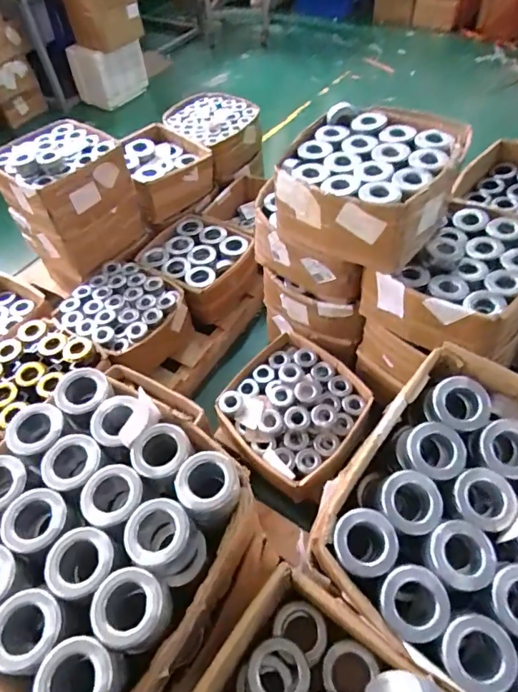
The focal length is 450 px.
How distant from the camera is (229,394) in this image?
3.943 ft

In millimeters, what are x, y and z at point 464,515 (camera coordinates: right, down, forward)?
(240, 197, 520)

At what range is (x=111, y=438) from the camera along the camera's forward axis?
21.88 inches

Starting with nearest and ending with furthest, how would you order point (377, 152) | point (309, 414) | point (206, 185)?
point (377, 152), point (309, 414), point (206, 185)

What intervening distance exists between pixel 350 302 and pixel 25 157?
105.2 cm

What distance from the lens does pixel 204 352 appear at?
1541mm

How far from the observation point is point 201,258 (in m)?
1.638

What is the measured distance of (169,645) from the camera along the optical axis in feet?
1.500

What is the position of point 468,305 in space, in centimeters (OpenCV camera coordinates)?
(42.0, -8.1, 89.3)

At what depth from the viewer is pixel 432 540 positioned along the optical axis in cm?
49.9

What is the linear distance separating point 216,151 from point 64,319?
3.127ft

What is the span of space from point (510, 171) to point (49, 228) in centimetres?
139.4

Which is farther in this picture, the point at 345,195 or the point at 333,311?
the point at 333,311

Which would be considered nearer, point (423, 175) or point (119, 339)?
point (423, 175)

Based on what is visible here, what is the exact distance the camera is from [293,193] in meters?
0.969

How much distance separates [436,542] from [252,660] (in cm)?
24.7

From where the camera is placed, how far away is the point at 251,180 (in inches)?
75.64

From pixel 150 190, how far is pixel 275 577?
4.645 ft

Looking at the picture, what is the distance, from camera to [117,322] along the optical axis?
139.8 cm

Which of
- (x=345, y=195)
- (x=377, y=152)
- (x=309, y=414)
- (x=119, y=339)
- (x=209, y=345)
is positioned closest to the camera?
(x=345, y=195)

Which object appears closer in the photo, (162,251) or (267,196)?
(267,196)

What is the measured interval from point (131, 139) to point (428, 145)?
1278 mm

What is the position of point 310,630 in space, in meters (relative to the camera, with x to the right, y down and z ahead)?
(0.067, 0.369, 0.580)
